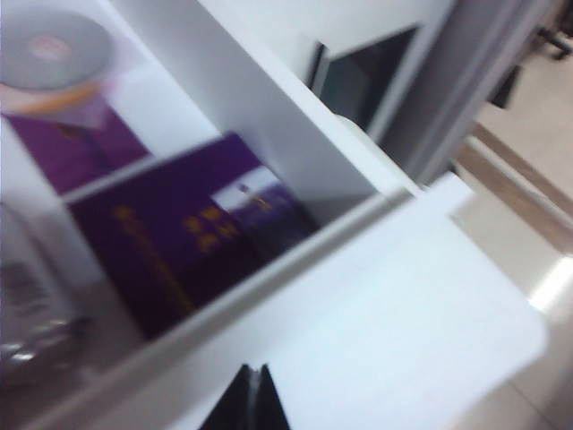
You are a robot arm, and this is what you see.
<question>When you look at this photo, can you tell me which of the two, the point at 163,250 or the point at 88,69, is positioned farther away from the camera that took it?</question>
<answer>the point at 88,69</answer>
<question>When you look at this photo, can you tell me which of the two, the point at 534,191 or the point at 147,407, is positioned farther away from the camera that took it?</question>
<answer>the point at 534,191</answer>
<question>When you look at this photo, can you tell me which of the two, the point at 49,221 or the point at 420,219, is positioned farther away from the camera that took it?</question>
<answer>the point at 49,221</answer>
<question>How far away from the viewer does the point at 213,41 sit? A rough figure will do.</question>
<answer>roughly 328 mm</answer>
<question>I'm wondering how far the point at 88,69 is from the point at 420,219. A rough figure will do.</question>
<answer>roughly 355 mm</answer>
<question>Report the point-to-point distance between the point at 49,221 and the point at 163,250. A rough figure will do.</question>
<answer>roughly 93 mm</answer>
